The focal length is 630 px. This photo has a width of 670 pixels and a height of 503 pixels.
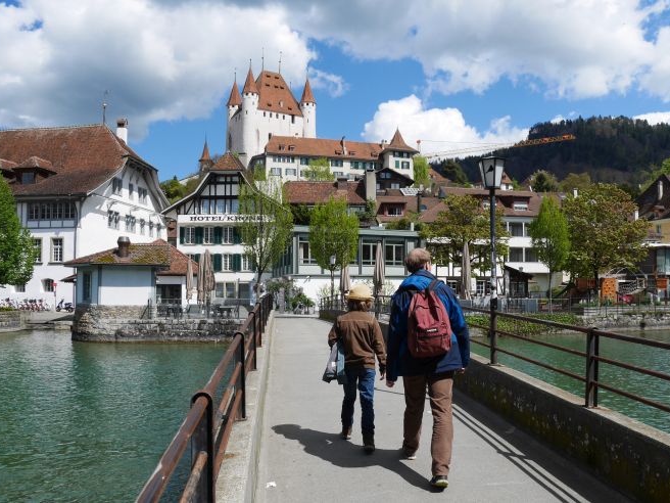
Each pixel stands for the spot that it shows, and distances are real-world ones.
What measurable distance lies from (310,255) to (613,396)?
30.7m

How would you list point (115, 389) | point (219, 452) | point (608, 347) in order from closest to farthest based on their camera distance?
point (219, 452) < point (115, 389) < point (608, 347)

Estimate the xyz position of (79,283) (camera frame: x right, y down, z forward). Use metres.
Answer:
(-13.89, 1.75, 34.44)

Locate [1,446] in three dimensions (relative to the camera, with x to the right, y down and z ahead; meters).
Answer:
(-7.01, 4.09, 13.37)

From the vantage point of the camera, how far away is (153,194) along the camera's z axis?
56.5 meters

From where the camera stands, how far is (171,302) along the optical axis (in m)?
42.1

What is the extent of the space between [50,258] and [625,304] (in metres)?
42.7

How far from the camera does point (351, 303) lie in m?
6.55

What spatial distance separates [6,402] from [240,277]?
34.8 metres

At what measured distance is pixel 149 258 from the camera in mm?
33910

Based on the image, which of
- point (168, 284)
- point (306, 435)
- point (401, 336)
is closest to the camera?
point (401, 336)

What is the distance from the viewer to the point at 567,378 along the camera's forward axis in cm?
2122

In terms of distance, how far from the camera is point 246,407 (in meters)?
6.27

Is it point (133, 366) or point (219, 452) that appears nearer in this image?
point (219, 452)

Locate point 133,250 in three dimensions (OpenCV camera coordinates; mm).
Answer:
(-10950, -28, 34372)

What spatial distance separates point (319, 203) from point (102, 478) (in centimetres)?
4098

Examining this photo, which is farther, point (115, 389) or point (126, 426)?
point (115, 389)

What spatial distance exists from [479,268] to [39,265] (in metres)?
32.5

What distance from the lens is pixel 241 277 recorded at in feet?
172

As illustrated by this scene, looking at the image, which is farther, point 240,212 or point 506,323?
point 240,212

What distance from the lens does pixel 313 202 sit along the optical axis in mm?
61759

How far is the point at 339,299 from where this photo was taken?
36817 mm

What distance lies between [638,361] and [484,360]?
2022cm
